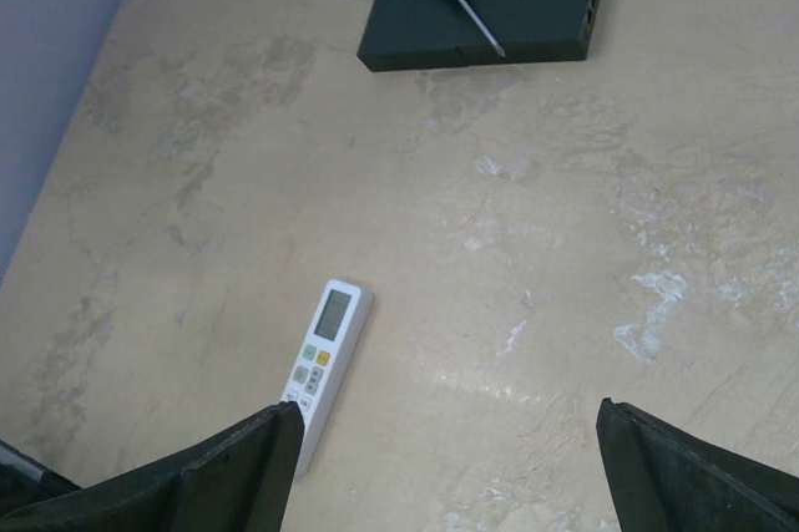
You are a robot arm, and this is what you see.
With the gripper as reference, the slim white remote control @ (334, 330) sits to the left.
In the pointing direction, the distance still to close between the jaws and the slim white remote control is 182 millimetres.
